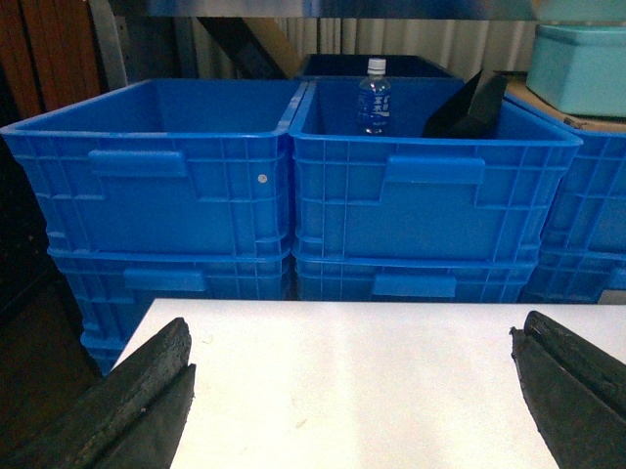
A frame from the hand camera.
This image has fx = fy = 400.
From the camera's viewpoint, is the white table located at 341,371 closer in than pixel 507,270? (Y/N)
Y.
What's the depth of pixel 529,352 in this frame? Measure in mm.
99 millimeters.
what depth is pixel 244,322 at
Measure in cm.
47.2 centimeters.
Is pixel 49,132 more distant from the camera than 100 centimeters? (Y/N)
N.
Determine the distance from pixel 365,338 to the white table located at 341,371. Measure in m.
0.055 meters.
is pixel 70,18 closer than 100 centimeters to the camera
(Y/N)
Y.
